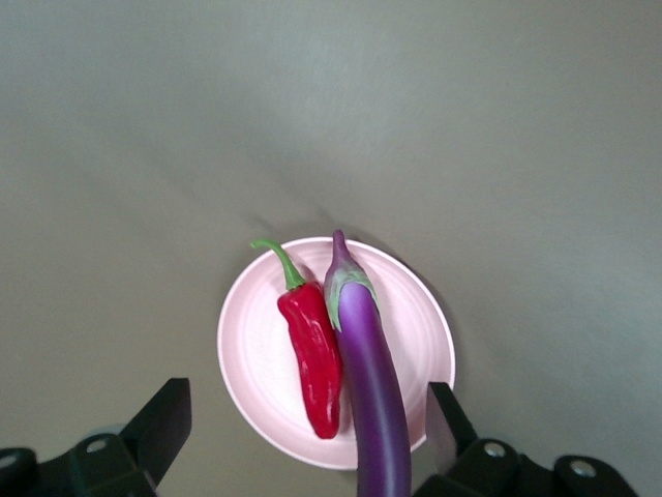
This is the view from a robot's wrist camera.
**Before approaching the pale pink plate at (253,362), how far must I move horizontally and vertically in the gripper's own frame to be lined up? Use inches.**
Left: 2.5 in, down: 2.1 in.

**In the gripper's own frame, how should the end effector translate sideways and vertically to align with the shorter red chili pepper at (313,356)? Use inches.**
Left: 0.2 in, down: 1.3 in.

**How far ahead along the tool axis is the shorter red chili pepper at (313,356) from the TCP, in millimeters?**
151 mm.

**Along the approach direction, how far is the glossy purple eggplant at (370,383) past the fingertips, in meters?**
0.120 m.

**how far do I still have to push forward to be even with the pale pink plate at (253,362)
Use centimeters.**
19.4 cm.

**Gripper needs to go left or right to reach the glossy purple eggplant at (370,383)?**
Right.

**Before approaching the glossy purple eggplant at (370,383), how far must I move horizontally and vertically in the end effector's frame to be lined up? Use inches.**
Right: 1.4 in, down: 1.7 in.

